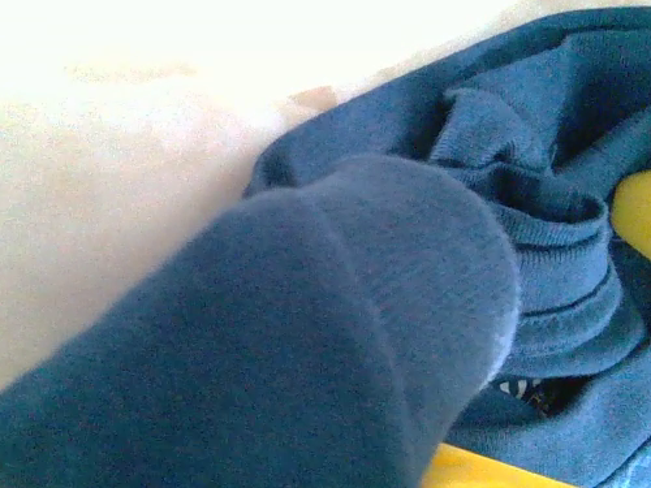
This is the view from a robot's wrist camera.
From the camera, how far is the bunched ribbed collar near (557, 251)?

0.118m

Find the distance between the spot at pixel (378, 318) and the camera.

0.063m

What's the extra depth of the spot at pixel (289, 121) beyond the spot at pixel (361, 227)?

0.027m

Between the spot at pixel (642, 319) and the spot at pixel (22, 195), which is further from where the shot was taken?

the spot at pixel (642, 319)

